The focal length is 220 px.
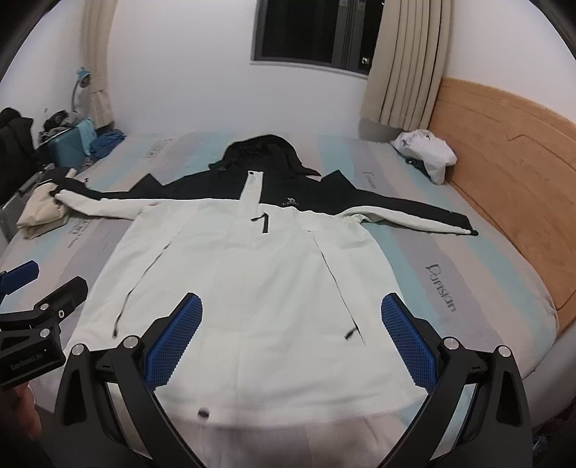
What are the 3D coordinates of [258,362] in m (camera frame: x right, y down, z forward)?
(-0.048, 0.175, 0.268)

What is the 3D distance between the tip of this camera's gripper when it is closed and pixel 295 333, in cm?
21.5

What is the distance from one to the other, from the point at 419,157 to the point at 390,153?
7.34 inches

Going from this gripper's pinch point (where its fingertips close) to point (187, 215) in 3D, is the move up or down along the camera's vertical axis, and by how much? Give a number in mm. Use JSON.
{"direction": "up", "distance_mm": 86}

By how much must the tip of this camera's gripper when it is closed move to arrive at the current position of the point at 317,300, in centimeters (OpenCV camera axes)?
(3.9, 7.5, 23.6)

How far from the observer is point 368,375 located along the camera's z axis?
0.262m

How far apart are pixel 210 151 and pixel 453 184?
118.1 centimetres

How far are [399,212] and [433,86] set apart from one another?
92.8cm

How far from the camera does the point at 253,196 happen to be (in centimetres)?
62.8

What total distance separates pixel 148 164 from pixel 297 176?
672 mm

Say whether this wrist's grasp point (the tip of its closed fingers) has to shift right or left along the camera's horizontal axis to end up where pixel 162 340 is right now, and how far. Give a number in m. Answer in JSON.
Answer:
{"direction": "left", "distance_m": 0.052}

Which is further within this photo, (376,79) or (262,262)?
(376,79)

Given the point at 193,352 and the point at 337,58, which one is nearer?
the point at 193,352

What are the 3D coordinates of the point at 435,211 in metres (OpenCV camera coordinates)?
(0.491, -0.081, 0.661)

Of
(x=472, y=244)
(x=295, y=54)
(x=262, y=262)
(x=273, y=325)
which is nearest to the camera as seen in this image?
(x=273, y=325)

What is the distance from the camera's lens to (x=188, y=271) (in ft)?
1.252

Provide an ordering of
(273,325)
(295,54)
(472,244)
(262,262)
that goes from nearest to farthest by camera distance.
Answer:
(273,325) → (262,262) → (472,244) → (295,54)

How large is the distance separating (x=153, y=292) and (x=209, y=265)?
0.121 meters

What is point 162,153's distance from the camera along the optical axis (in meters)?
0.882

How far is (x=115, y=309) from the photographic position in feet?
0.940

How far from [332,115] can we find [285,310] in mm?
1122

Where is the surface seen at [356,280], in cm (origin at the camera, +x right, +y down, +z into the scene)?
(11.7, 8.5, 39.9)

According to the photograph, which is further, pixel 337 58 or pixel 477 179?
pixel 337 58

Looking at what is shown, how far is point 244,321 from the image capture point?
31.9cm

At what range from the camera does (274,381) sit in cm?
24.9

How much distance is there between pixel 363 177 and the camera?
86.3 cm

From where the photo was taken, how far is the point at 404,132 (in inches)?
42.42
